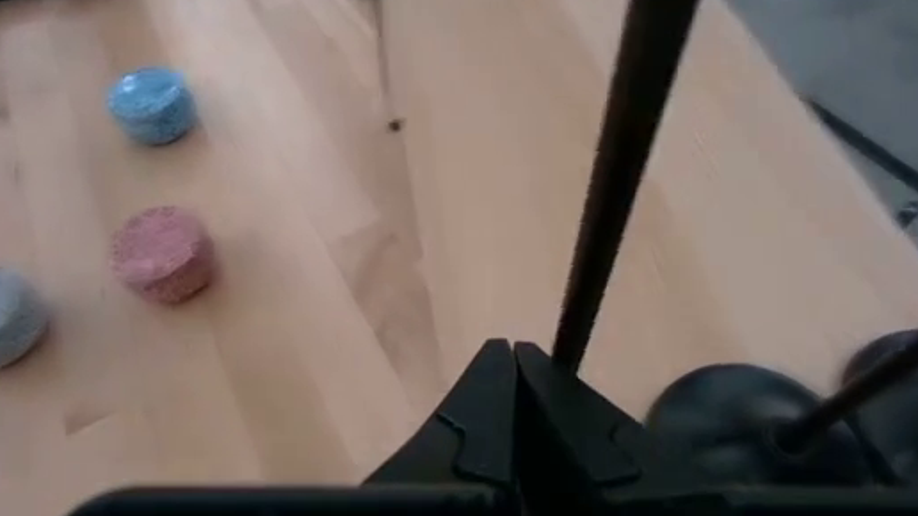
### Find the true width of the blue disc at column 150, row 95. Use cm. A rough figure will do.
Roughly 6 centimeters.

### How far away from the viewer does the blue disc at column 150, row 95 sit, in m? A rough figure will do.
I'd say 0.46 meters.

